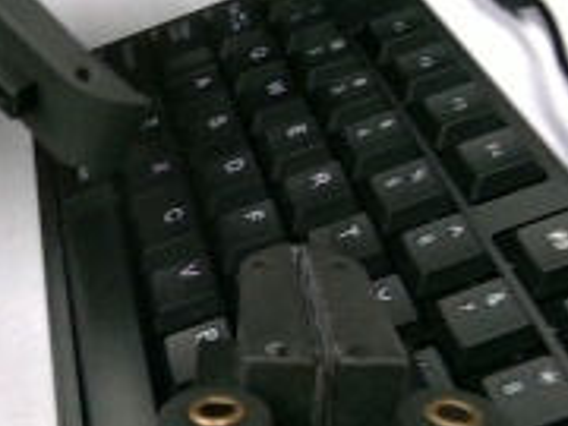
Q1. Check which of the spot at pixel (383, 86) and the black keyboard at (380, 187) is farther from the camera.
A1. spot at pixel (383, 86)

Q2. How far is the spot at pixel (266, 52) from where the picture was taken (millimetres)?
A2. 211

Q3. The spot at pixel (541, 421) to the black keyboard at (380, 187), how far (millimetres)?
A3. 65

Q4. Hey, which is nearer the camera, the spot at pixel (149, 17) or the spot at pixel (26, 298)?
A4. spot at pixel (26, 298)

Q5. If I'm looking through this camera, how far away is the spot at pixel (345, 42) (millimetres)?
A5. 206

